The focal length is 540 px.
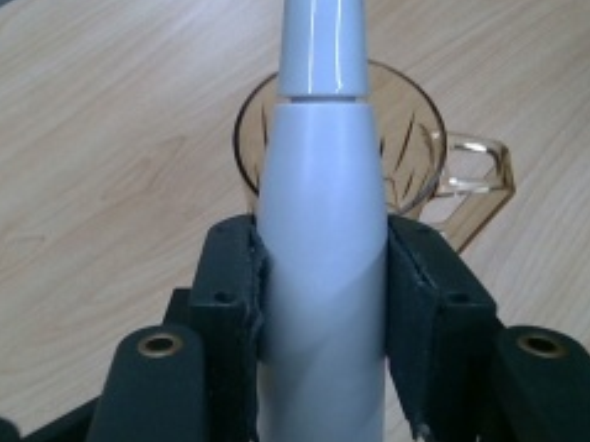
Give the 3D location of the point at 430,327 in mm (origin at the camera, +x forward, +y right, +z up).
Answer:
(77, 19, -15)

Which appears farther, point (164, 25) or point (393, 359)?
point (164, 25)

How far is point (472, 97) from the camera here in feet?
1.087

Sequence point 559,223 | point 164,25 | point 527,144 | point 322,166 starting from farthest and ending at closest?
point 164,25
point 527,144
point 559,223
point 322,166

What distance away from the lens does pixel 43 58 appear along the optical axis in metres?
0.354

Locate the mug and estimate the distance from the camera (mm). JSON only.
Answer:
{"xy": [413, 144], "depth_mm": 228}

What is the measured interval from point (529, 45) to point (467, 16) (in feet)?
0.146

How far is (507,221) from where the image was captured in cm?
29.2

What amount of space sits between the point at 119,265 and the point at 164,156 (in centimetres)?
7.1

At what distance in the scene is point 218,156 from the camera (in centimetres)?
31.3

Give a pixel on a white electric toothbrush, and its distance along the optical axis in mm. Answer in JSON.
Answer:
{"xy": [322, 255], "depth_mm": 89}

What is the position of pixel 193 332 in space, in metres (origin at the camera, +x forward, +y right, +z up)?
(0.072, -0.014, -0.015)

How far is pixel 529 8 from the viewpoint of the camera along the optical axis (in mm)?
366

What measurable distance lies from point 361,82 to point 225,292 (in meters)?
0.042

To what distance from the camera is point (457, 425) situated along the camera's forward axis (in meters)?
0.079

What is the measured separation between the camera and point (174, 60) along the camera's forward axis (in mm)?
350

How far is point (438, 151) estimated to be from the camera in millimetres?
205

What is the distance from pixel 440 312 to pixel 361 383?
26mm

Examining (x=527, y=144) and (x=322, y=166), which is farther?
(x=527, y=144)
